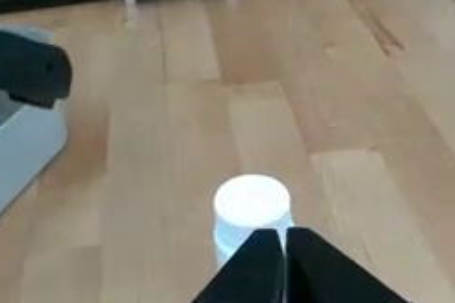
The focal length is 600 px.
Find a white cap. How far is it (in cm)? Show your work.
Pixel: (253, 203)
Edges: (217, 223), (291, 200)
Size in the image = √((291 - 217)² + (223 - 200)²) = 77 px
True size ≈ 3.6 cm
Distance from the camera = focal length × true size / size in the image = 600 × 3.6 / 77 = 28.1 cm
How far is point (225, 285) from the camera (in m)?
0.081
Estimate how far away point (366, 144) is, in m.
0.415
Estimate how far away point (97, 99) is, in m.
0.491
